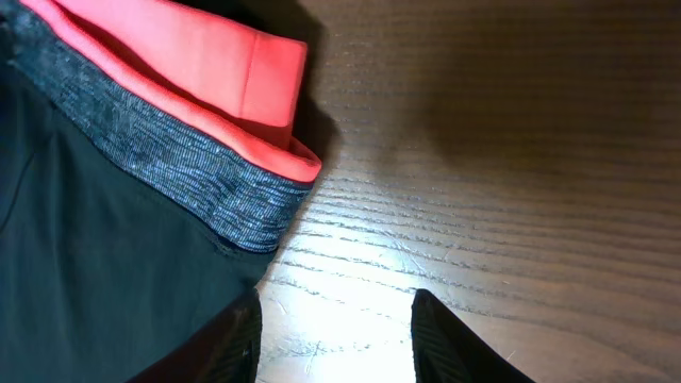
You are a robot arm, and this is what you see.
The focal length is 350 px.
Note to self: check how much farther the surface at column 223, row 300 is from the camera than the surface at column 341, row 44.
3.1 centimeters.
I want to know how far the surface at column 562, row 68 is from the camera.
12.2 centimeters.
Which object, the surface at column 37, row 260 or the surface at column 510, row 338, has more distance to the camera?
The surface at column 37, row 260.
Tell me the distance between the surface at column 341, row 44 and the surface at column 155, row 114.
7.6 centimeters.
